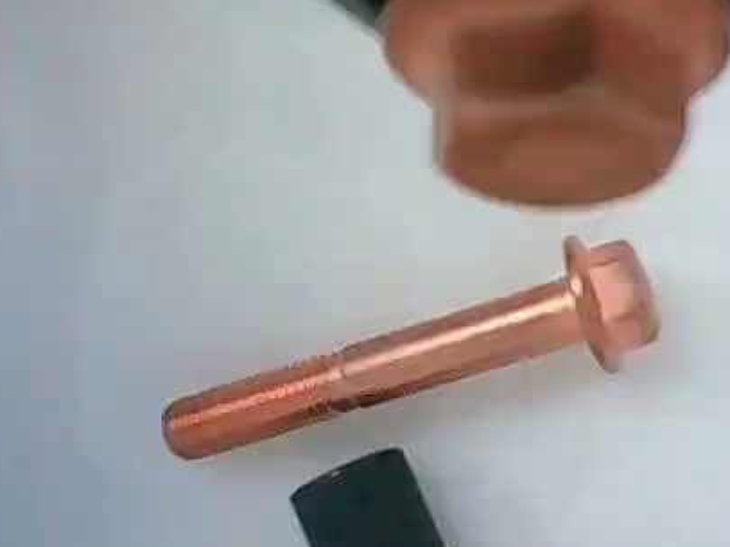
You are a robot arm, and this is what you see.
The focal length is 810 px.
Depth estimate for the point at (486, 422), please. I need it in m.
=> 0.283
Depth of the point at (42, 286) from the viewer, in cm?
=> 25.3
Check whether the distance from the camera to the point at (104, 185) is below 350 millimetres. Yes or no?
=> Yes.
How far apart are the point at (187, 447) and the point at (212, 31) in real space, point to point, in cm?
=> 13.2
